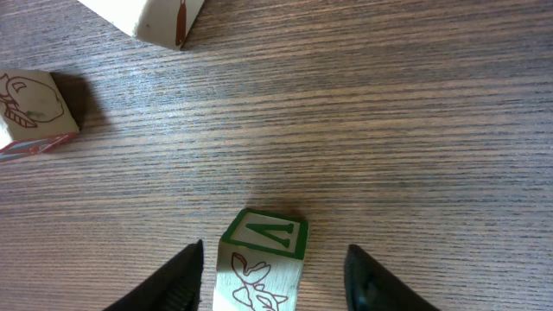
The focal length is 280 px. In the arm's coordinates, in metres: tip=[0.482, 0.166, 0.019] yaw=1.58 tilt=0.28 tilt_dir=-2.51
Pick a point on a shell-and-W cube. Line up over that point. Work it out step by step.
Shell-and-W cube: at (263, 240)
Spot straight below the gripper: (273, 257)
Gap right in the image ≈ -0.004 m
Gap up in the image ≈ 0.003 m
Image right, in the arm's axes = (cos(yaw), sin(yaw)) = (cos(1.58), sin(1.58)) = (-0.009, 1.000)
Image up, in the arm's axes = (-sin(yaw), cos(yaw)) = (-1.000, -0.009)
Move = gap right * image right + gap up * image up = -0.004 * (-0.009, 1.000) + 0.003 * (-1.000, -0.009) = (-0.003, -0.004) m
Target = tip + move = (0.482, 0.166) + (-0.003, -0.004) = (0.479, 0.162) m
Length of the move = sqrt((-0.003)^2 + (-0.004)^2) = 0.005 m
Lined up before moving (within 0.02 m)? 0.005 < 0.02, so yes
